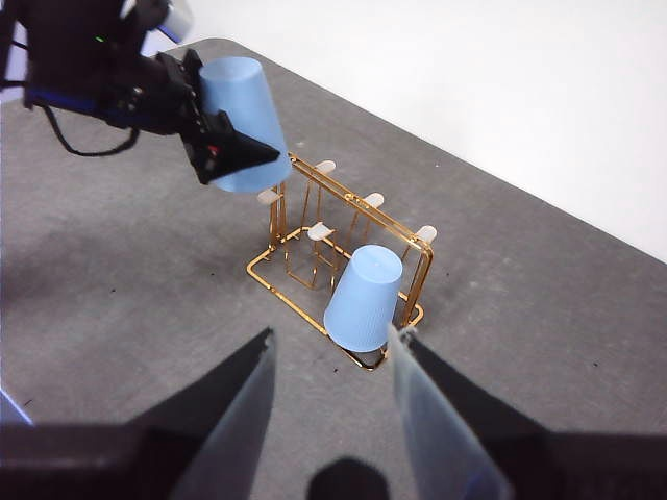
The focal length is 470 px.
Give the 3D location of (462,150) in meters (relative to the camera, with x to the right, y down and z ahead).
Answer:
(0.230, -0.188, 0.899)

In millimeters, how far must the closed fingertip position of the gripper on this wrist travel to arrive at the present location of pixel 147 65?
323

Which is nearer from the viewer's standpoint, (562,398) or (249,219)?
(562,398)

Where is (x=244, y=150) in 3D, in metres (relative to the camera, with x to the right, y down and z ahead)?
(-0.088, -0.088, 0.422)

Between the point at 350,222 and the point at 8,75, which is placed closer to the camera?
the point at 8,75

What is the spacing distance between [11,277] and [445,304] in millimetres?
559

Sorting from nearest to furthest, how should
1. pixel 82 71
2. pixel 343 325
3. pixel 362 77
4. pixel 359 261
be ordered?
pixel 82 71 → pixel 359 261 → pixel 343 325 → pixel 362 77

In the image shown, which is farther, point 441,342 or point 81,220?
point 81,220

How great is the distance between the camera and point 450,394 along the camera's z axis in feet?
0.305

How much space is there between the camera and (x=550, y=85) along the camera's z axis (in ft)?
2.438

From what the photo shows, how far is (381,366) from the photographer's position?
1.890ft

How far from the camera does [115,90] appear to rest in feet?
1.164

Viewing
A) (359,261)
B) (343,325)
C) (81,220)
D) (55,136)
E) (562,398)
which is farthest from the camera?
(55,136)

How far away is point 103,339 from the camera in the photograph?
1.791 ft

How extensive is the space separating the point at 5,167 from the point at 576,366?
86.6cm

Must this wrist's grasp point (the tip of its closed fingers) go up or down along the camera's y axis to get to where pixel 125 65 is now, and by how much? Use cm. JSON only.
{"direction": "up", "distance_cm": 16.2}

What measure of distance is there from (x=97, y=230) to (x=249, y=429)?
25.33 inches

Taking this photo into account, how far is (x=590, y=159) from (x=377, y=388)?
523 millimetres

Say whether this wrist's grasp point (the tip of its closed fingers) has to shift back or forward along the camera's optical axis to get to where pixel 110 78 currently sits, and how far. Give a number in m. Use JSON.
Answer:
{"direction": "forward", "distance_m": 0.215}

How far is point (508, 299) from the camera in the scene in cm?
67.8

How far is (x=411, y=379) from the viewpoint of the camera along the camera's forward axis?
110 mm

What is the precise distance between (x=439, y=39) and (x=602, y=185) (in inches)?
14.51

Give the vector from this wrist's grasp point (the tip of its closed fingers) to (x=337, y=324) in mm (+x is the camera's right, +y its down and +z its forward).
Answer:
(-5, 60, 393)

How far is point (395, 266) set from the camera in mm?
492

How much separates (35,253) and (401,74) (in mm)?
667

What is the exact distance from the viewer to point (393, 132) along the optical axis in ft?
3.049

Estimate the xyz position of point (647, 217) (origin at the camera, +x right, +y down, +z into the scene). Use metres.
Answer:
(0.495, -0.051, 0.764)
